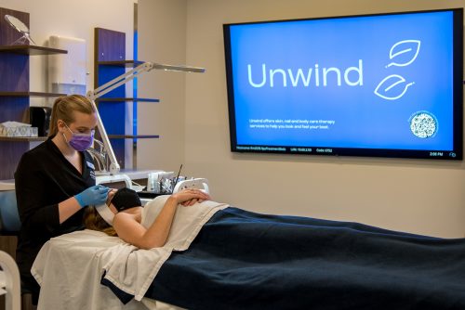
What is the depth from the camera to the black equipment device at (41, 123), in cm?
331.8
